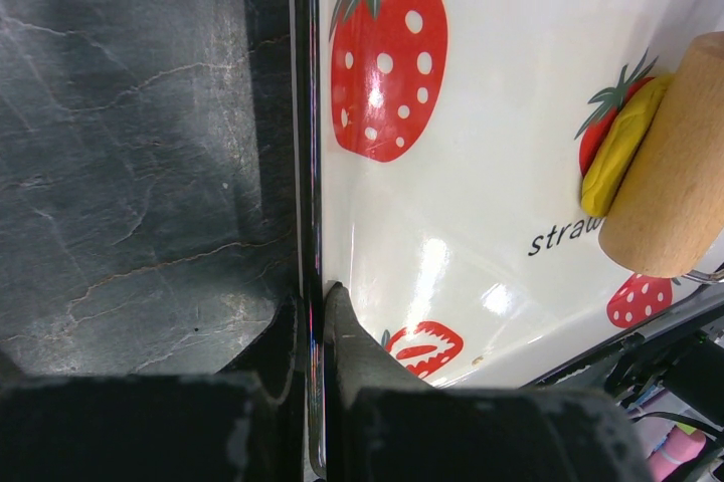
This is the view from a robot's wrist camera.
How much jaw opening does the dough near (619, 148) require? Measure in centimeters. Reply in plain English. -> Measured across, the dough near (619, 148) comes to 1.3 cm.
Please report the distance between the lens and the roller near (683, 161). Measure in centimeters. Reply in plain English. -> The z-distance from the camera to the roller near (683, 161) is 16.6 cm.
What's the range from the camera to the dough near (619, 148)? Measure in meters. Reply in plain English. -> The dough near (619, 148) has a depth from the camera of 0.182 m.
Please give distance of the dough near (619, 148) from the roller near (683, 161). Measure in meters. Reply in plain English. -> The 3D distance between the dough near (619, 148) and the roller near (683, 161) comes to 0.023 m.
